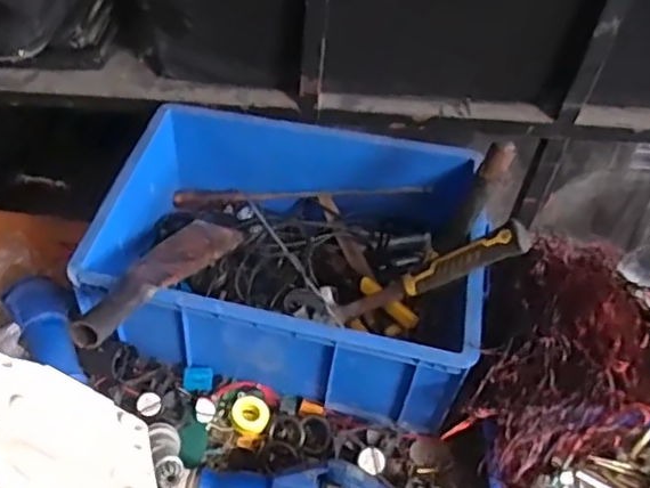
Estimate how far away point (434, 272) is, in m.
0.801
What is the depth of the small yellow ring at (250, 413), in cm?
84.5
